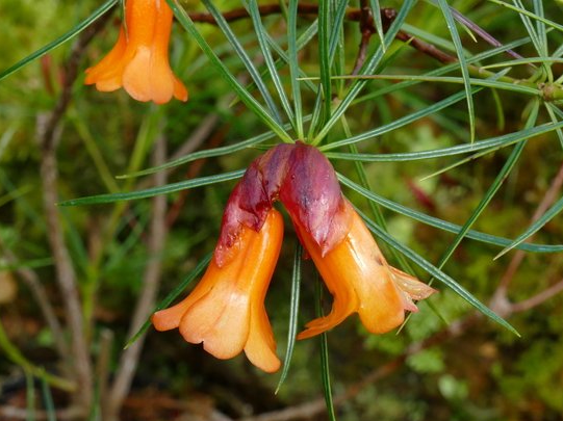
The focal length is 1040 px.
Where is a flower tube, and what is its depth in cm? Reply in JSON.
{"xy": [232, 300], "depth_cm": 15.9}
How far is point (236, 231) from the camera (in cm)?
15.7
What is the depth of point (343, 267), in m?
0.155
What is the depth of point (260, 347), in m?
0.161
